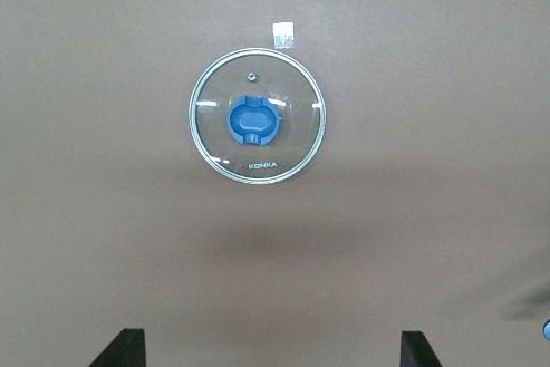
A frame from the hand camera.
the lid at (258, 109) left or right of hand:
Left
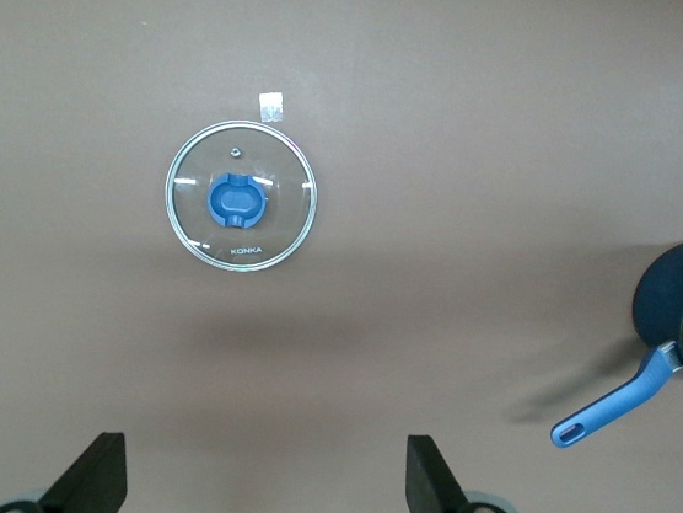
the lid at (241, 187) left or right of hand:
Left
